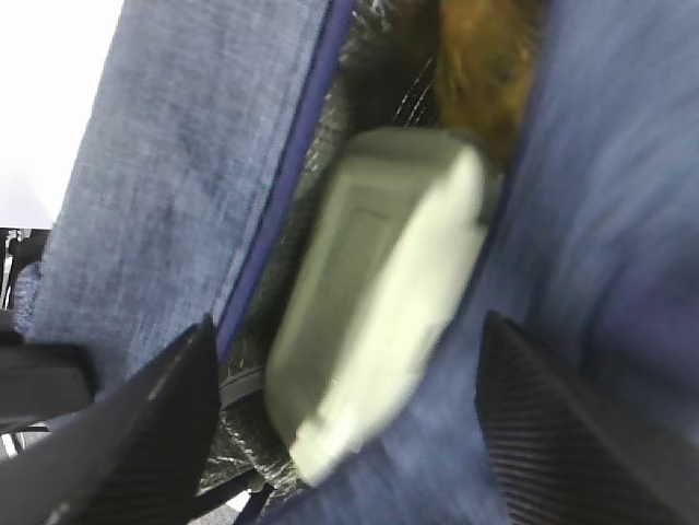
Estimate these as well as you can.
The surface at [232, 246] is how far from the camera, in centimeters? The depth is 12 cm.
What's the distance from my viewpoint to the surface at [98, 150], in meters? Maybe 0.12 m.
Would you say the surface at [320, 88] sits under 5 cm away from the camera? No.
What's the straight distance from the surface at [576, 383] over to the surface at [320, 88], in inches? roughly 3 in
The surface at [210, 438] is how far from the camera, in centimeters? I'd estimate 11 cm.
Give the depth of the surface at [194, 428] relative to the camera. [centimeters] The camera is 10 cm from the surface at [194, 428].
